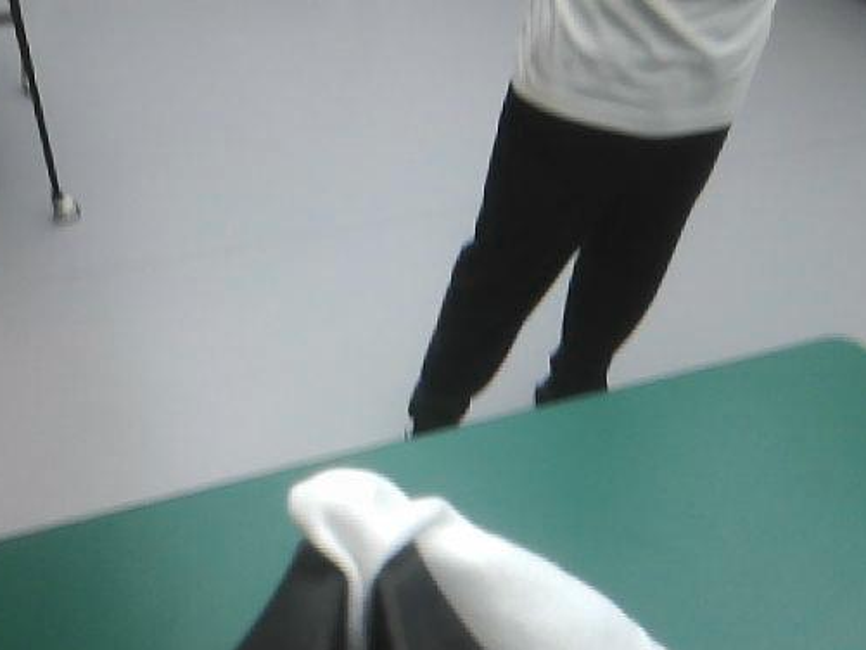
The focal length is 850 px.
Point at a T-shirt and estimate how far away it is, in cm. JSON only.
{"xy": [636, 68], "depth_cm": 122.9}
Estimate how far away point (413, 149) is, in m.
3.08
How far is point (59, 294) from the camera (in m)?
2.41
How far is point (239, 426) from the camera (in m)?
2.02
